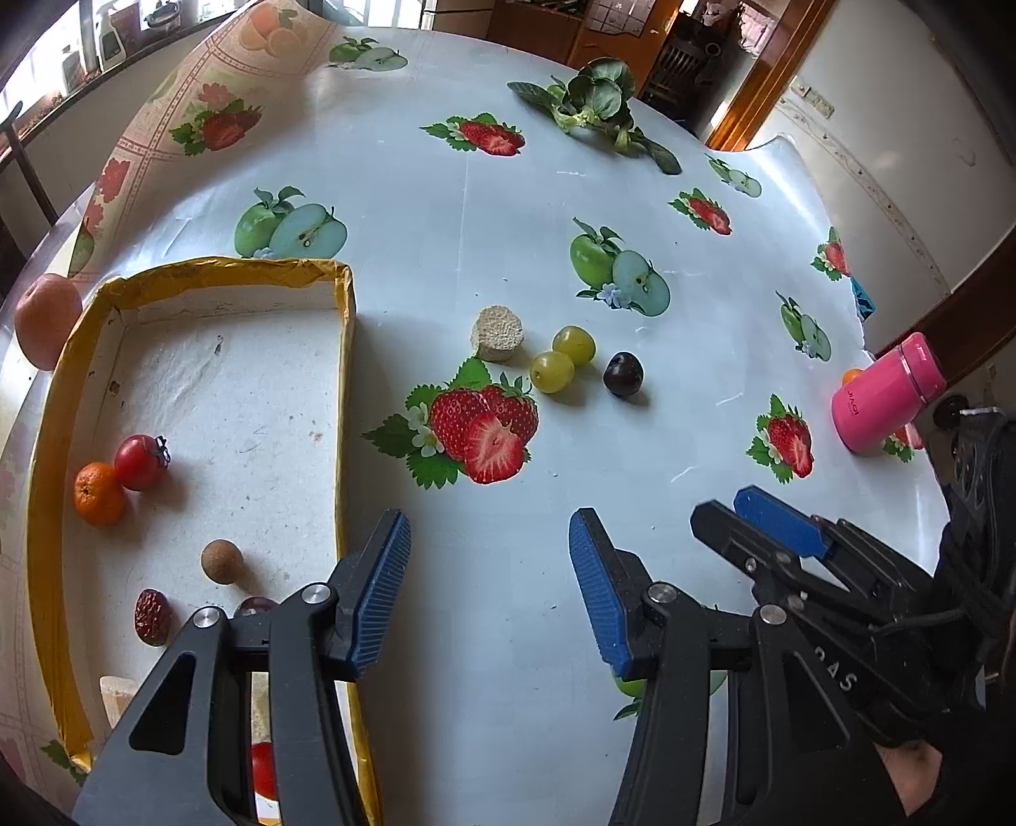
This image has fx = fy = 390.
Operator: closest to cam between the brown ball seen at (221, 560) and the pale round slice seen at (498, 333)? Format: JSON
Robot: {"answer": "brown ball"}
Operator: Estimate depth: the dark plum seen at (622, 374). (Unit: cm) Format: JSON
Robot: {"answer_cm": 22.6}
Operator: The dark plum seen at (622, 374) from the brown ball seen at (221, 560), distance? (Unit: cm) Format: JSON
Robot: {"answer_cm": 23.7}
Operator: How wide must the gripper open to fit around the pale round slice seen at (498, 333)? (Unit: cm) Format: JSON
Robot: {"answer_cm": 3.0}
